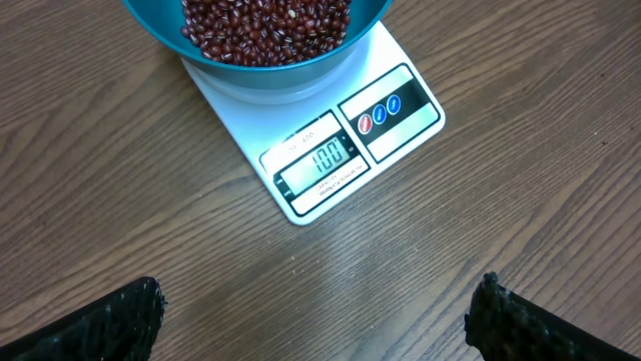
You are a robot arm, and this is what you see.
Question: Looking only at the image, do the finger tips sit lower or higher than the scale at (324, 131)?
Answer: Lower.

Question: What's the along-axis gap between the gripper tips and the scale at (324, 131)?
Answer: Approx. 17cm.

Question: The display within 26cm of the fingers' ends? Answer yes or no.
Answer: Yes.

